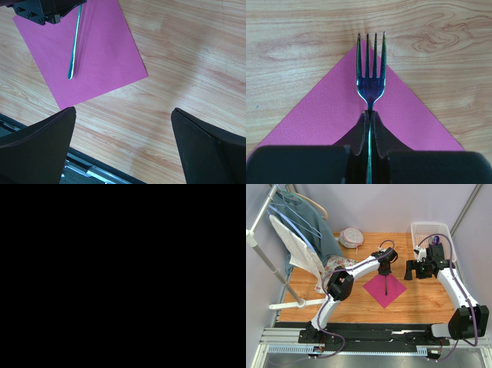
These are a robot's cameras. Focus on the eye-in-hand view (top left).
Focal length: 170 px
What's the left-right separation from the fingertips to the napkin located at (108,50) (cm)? 2.6 centimeters left
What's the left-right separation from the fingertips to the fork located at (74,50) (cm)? 8.8 centimeters left
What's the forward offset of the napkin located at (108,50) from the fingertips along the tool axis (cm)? Around 15.2 centimeters
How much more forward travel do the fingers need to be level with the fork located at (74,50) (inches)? Around 6.4 inches
